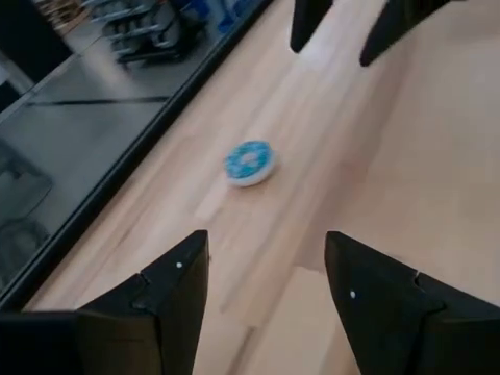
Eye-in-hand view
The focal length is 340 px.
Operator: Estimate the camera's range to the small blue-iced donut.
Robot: About 30.5 cm.
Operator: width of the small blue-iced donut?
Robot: About 4.6 cm.
